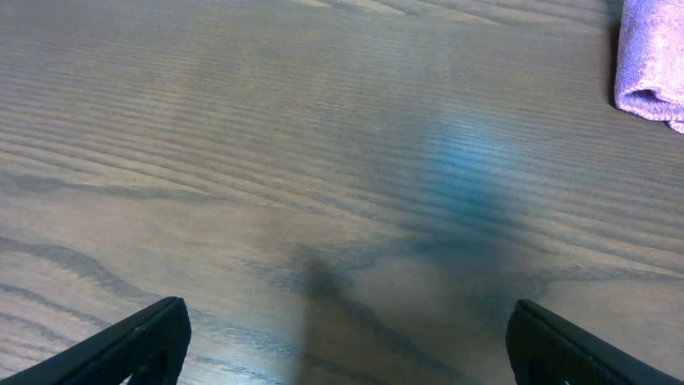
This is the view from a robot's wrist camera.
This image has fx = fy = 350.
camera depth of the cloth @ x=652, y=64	8 inches
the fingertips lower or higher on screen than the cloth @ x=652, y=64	lower
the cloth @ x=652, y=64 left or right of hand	right
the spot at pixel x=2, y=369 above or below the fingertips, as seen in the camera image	below
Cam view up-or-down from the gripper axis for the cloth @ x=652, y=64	up
